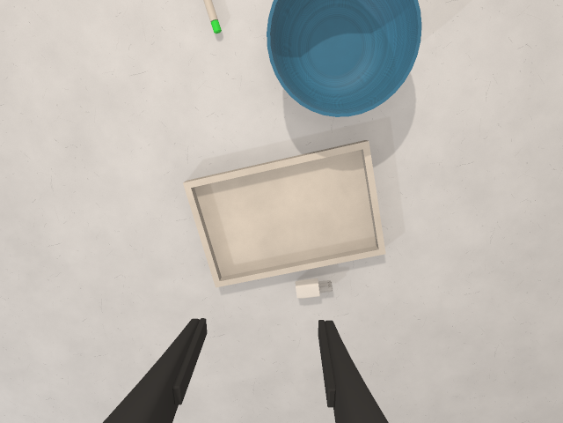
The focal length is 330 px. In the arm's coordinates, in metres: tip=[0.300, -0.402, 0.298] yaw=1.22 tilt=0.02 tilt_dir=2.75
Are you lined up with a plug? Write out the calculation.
Plug: at (312, 287)
Spot straight below the gripper: (278, 194)
Offset right in the image ~ 0.040 m
Offset up in the image ~ -0.107 m
Image right, in the arm's axes = (cos(yaw), sin(yaw)) = (cos(1.22), sin(1.22)) = (0.344, 0.939)
Image up, in the arm's axes = (-sin(yaw), cos(yaw)) = (-0.939, 0.344)
Move = offset right * image right + offset up * image up = 0.040 * (0.344, 0.939) + (-0.107) * (-0.939, 0.344) = (0.114, 0.001) m
Target = tip + move = (0.300, -0.402) + (0.114, 0.001) = (0.414, -0.401) m
Distance to move = sqrt(0.114**2 + 0.001**2) = 0.114 m
Lined up (within 0.02 m)? 0.114 >= 0.02, so no
